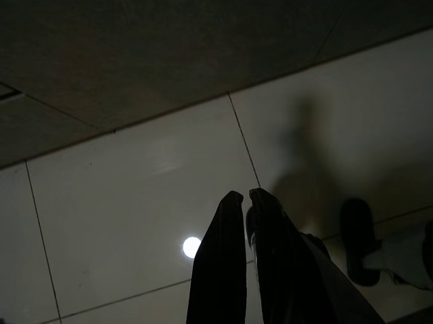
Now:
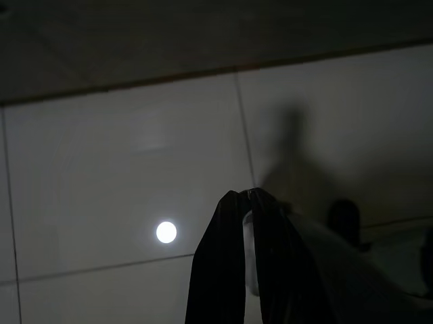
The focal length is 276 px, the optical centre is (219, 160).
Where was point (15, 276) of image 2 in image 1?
[57, 314]
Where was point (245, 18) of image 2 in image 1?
[226, 52]
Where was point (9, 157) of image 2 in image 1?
[37, 206]
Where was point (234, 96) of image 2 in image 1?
[231, 116]
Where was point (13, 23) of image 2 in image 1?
[27, 98]
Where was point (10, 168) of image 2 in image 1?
[39, 215]
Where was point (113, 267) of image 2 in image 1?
[144, 294]
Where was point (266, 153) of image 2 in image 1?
[271, 165]
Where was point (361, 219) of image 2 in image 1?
[374, 214]
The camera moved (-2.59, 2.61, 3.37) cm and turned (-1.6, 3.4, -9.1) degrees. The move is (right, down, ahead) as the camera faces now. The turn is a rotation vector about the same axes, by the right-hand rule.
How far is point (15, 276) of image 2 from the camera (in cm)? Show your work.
Match in image 1: (57, 314)
Lens distortion: small
Without the rotation = (57, 314) rotated by (1.6, -3.4, 9.1) degrees = (14, 281)
Shift in y = 281 − 276 = 5 px, too small to triangulate
Estimated depth ≈ 61.2 cm
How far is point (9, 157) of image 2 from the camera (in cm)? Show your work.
Match in image 1: (37, 206)
Lens distortion: small
Without the rotation = (37, 206) rotated by (1.6, -3.4, 9.1) degrees = (8, 168)
Shift in y = 168 − 157 = 11 px
Pixels from centre = 168 − 160 = 8 px
Depth = (focal length × move down − pixels from centre × move ahead) ÷ shift = (276 × 2.61 − 8 × 3.37) ÷ 11 = (720.36 − 26.96) ÷ 11 = 693.4 ÷ 11 = 63.0 cm
